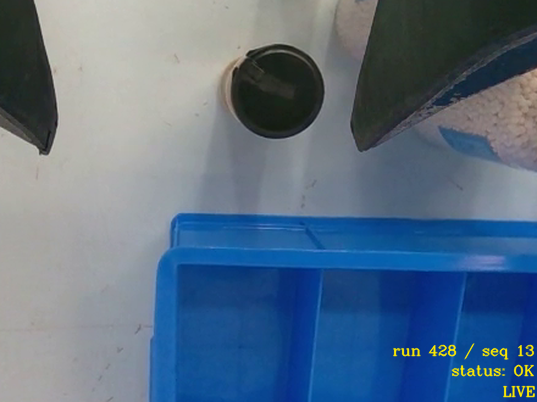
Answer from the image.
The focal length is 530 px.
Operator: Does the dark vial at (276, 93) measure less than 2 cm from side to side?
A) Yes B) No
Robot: B
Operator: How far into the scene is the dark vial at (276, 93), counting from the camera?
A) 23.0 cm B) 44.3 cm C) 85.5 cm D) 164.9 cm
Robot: A
